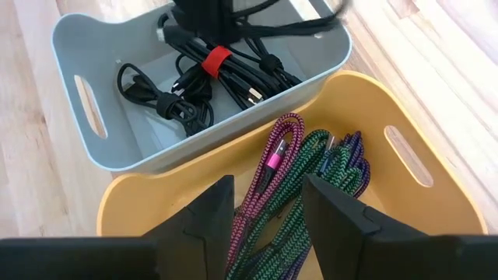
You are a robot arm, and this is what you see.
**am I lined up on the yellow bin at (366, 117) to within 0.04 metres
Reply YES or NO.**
NO

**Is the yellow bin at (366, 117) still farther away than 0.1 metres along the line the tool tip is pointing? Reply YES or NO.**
NO

